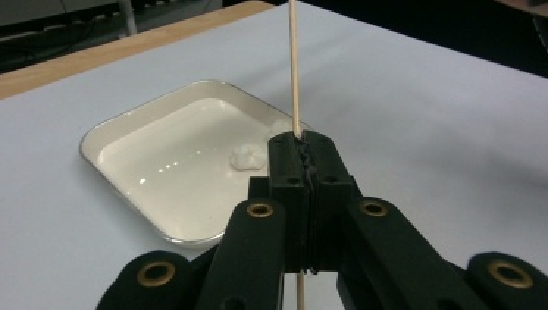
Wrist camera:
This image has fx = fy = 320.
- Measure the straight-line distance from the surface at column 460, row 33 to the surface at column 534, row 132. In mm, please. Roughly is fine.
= 532
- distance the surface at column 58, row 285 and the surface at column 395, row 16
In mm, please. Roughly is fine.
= 922
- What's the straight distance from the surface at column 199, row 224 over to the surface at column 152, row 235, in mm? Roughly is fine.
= 31
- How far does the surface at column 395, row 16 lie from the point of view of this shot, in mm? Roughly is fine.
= 851
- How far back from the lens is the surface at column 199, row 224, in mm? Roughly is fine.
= 217
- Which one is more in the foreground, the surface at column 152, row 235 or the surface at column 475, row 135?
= surface at column 152, row 235
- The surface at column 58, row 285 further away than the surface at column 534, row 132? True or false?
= False
